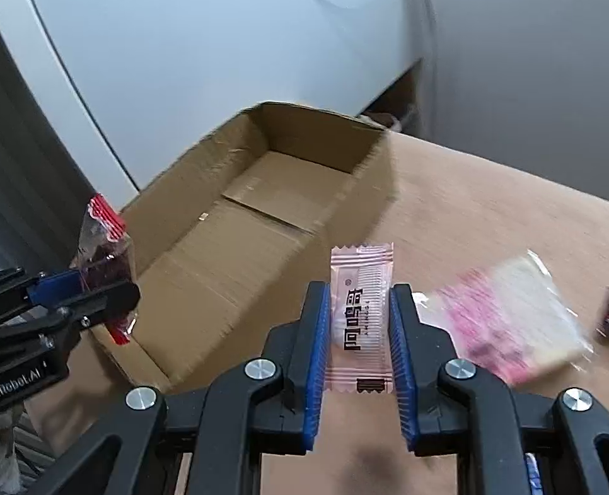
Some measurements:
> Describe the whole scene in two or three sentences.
An open, empty-looking cardboard box sits on a pale brownish surface, with pale panels behind it. Two black grippers with blue pads reach in, one holding a pink packet in the centre and the other a clear and red wrapper with dark contents on the left. A white and pink package lies on the surface to the right.
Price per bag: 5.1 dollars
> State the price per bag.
5.1 dollars
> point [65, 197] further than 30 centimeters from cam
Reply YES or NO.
YES
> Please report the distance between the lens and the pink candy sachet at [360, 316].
about 12.1 centimeters
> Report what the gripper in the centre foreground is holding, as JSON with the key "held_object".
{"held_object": "small pink wrapped packet with dark lettering"}
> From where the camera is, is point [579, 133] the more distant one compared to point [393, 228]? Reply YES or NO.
YES
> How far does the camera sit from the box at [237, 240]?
about 34.3 centimeters
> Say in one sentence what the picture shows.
Robot grippers hold small wrapped packets near an open cardboard box on a tabletop.
